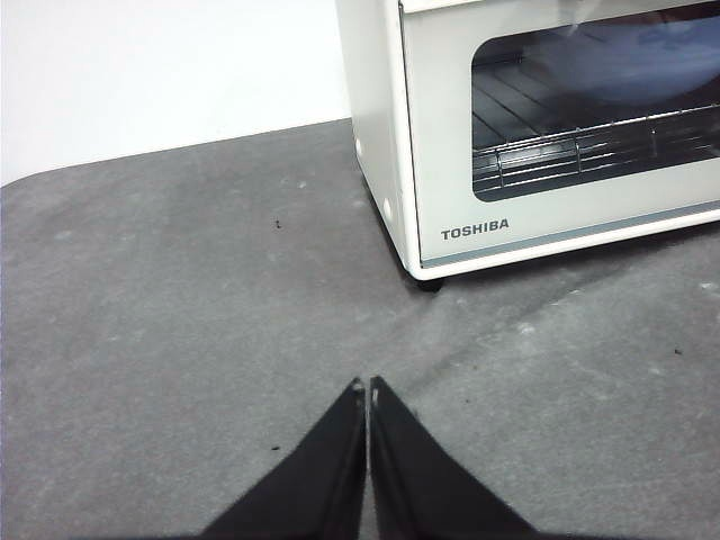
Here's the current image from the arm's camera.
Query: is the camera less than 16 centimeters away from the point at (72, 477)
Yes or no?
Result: No.
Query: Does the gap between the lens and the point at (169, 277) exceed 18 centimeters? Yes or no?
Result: Yes.
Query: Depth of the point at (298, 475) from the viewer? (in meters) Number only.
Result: 0.078
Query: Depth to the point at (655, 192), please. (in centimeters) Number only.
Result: 31.6
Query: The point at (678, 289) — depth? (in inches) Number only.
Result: 12.6
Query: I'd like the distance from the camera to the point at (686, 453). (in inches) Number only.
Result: 9.0
